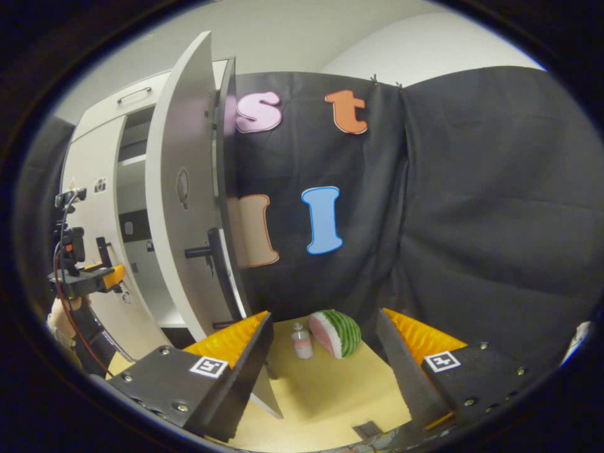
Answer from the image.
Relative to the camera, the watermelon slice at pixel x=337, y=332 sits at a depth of 0.643 meters.
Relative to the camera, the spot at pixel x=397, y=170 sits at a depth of 0.806 meters.
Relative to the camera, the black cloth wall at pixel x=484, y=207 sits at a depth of 0.467 meters.
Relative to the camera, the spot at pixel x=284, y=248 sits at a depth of 0.857 meters.
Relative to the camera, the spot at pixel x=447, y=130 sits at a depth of 0.545 meters.
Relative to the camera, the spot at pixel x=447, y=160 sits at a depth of 0.587 meters.
